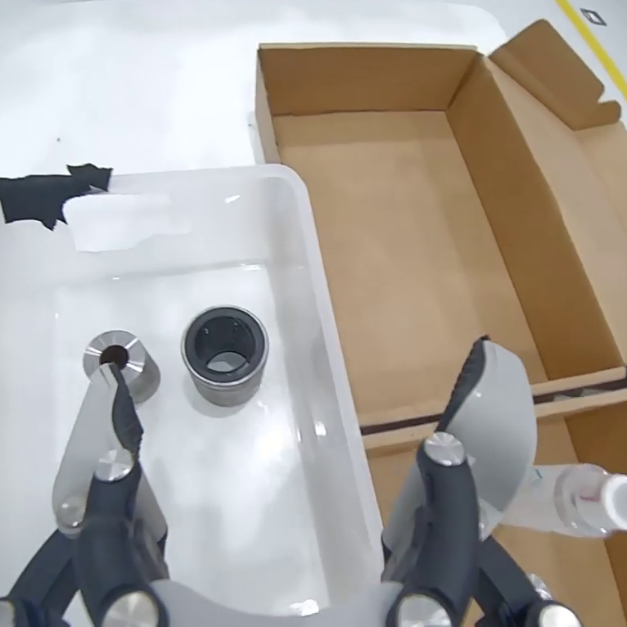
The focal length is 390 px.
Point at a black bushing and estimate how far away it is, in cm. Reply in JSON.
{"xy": [224, 348], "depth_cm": 26.8}
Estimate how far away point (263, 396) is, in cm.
29.8
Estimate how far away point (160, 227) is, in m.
0.269
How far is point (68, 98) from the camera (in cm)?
36.5
